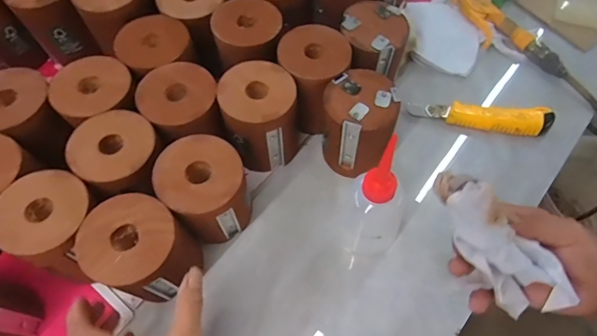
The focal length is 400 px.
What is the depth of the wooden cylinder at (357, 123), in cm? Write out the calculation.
Endpoints: (353, 69), (353, 178)
Actual size: about 12.2 cm
Size in pixels = 178 - 69 = 109 px
Distance from the camera = focal length * actual size / size in pixels = 400 * 12.2 / 109 = 44.8 cm
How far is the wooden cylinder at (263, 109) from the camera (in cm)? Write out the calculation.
Endpoints: (258, 60), (258, 171)
Actual size: about 12.3 cm
Size in pixels = 171 - 60 = 111 px
Distance from the camera = focal length * actual size / size in pixels = 400 * 12.3 / 111 = 44.3 cm
